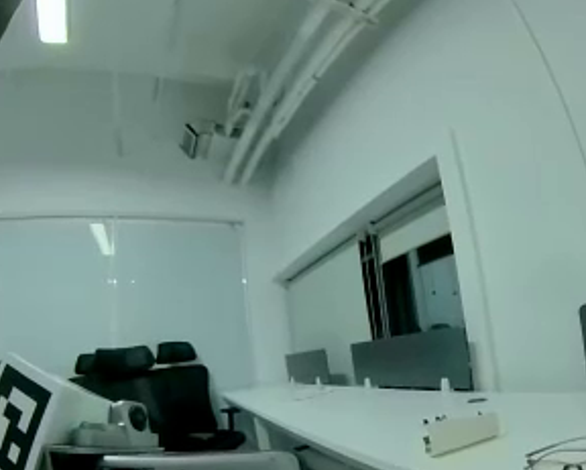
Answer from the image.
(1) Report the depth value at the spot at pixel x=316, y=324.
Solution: The spot at pixel x=316, y=324 sits about 2.510 meters away.
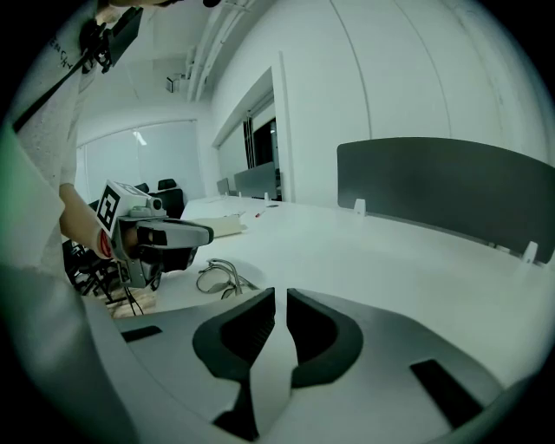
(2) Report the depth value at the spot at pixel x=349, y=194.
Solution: The spot at pixel x=349, y=194 sits about 0.445 meters away.
